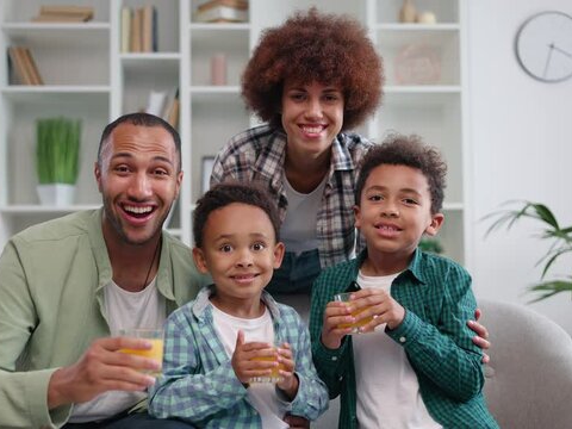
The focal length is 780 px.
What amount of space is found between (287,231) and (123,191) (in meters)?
0.77

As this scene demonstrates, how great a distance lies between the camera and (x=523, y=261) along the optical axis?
4.85 meters

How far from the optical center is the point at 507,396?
2.36 meters

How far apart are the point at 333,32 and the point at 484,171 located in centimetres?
266

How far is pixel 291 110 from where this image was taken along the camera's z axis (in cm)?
236

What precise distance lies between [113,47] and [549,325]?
119 inches

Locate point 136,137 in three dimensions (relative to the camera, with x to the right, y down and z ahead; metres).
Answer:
(-0.37, -0.19, 1.90)

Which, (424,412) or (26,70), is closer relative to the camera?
(424,412)

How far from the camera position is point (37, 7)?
15.7ft

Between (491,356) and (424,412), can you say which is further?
(491,356)

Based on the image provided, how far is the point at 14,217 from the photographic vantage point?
4.68 meters

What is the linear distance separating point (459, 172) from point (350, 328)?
3.08m

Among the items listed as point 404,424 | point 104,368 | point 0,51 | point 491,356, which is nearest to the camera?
point 104,368

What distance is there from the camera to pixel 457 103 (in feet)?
15.2

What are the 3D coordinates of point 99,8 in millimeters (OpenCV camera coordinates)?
(-1169, -1289, 4853)

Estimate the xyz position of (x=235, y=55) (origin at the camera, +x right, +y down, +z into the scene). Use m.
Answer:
(-0.32, -1.00, 4.89)

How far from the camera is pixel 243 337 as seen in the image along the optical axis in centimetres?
166

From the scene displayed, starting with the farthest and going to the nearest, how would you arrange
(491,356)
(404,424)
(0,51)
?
(0,51), (491,356), (404,424)

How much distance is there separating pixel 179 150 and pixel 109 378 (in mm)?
714

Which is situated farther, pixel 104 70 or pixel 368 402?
pixel 104 70

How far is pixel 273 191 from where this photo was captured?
243cm

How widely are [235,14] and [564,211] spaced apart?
2359mm

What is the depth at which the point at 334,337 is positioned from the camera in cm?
178
